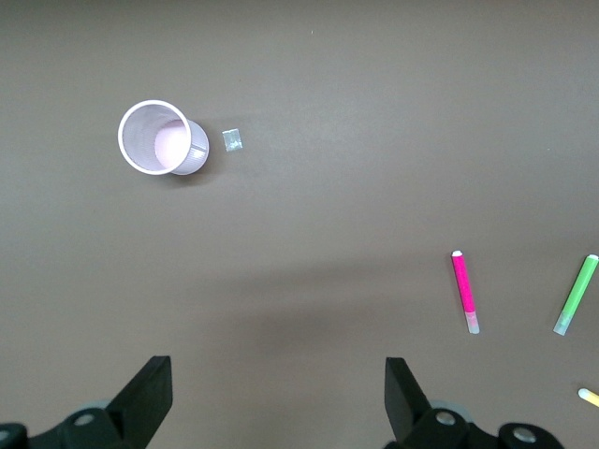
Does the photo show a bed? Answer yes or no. No.
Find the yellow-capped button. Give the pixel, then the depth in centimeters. Not in frame.
